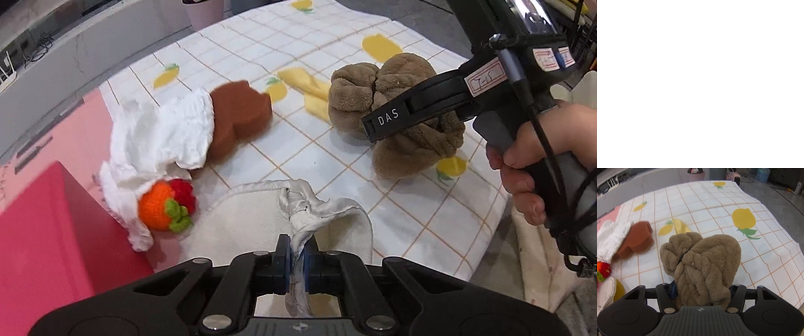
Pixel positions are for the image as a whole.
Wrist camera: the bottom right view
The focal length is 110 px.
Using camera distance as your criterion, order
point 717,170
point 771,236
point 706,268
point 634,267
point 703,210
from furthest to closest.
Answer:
point 717,170 > point 703,210 > point 771,236 > point 634,267 > point 706,268

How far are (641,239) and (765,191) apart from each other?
1.877m

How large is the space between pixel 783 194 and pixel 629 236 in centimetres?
242.0

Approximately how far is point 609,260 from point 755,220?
0.369m

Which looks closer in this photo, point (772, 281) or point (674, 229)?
point (772, 281)

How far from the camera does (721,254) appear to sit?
9.6cm

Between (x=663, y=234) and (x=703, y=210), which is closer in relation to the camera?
(x=663, y=234)

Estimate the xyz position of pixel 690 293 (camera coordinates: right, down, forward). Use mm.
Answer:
(-10, 41, 99)

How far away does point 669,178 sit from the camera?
120.3 centimetres

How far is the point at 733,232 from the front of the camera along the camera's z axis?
233 mm

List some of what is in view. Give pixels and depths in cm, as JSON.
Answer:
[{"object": "rolled brown fleece towel", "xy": [703, 260], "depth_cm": 9.5}]

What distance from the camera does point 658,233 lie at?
0.237 metres

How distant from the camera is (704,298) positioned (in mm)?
92

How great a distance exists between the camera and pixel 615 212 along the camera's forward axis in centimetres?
31.7

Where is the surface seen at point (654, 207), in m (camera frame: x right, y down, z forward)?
(-0.147, -0.147, 0.303)

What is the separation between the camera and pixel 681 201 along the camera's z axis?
0.308 m

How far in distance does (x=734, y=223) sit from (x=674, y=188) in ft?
0.968

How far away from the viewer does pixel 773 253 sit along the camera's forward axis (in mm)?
202
